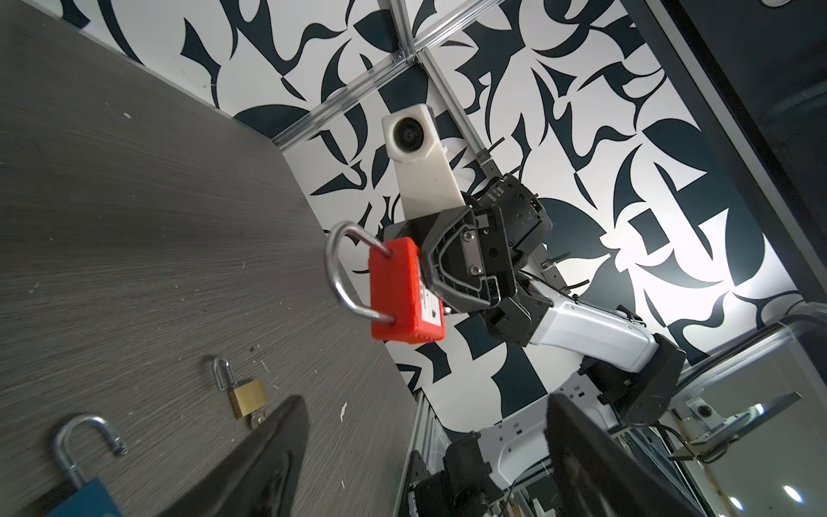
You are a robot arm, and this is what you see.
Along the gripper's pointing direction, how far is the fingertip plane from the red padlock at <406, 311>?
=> Around 3.4 cm to go.
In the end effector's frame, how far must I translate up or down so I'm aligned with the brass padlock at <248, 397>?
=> Move the gripper 17.3 cm down.
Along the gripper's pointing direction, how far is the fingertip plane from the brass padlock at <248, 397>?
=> Around 14.1 cm to go.
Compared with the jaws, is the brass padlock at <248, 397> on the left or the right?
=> That's left.
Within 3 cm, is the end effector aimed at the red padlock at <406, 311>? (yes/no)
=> Yes.
